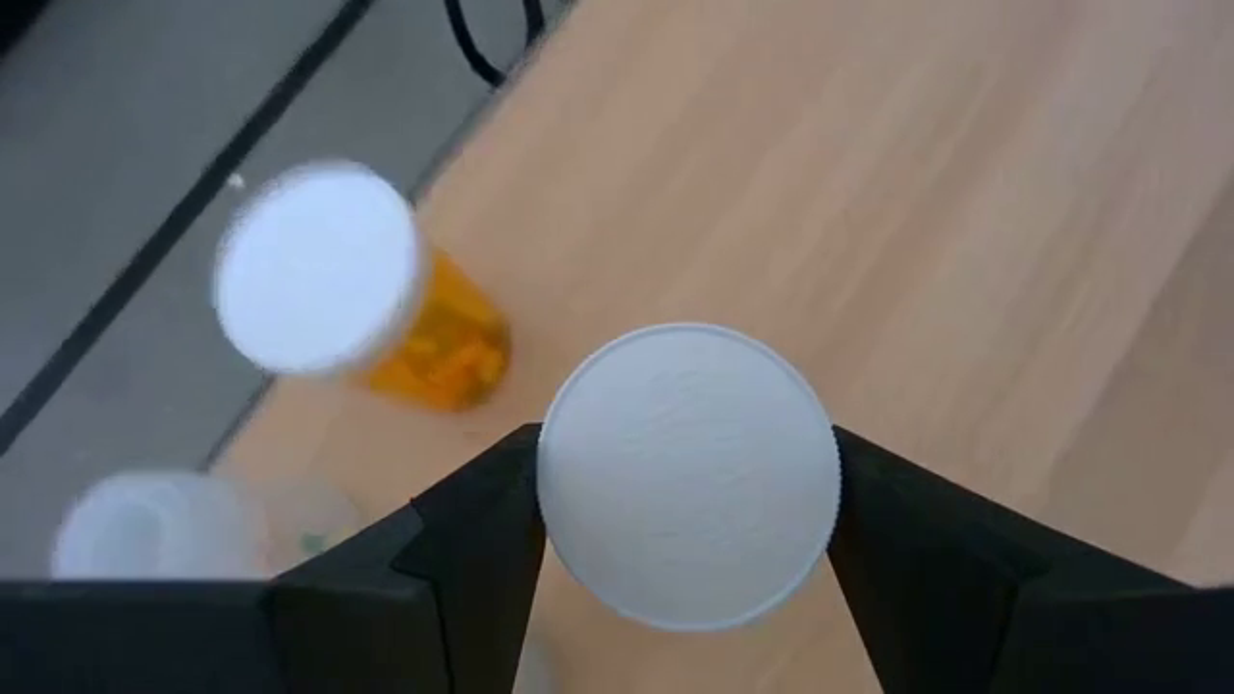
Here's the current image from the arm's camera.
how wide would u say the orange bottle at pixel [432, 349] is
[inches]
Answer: It's about 1.4 in across.
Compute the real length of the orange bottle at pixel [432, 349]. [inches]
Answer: Best guess, 2.8 in.
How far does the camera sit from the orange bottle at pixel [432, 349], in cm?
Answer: That's 14.3 cm.
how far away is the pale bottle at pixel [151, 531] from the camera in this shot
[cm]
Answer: Around 12.0 cm.
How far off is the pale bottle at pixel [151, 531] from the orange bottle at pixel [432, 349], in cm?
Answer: Looks like 6.4 cm.
